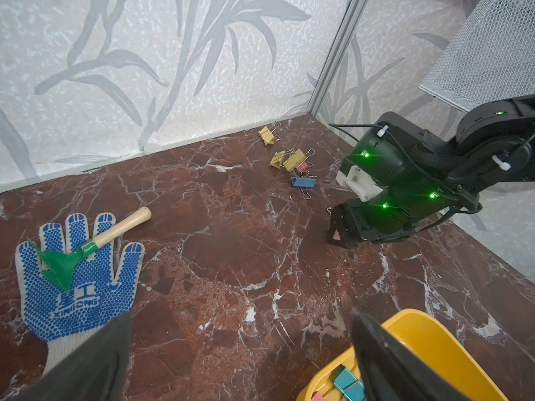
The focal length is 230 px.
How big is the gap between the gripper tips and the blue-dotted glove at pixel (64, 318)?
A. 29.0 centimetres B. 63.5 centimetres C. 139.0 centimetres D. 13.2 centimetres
A
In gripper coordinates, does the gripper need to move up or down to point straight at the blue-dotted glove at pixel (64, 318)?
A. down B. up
A
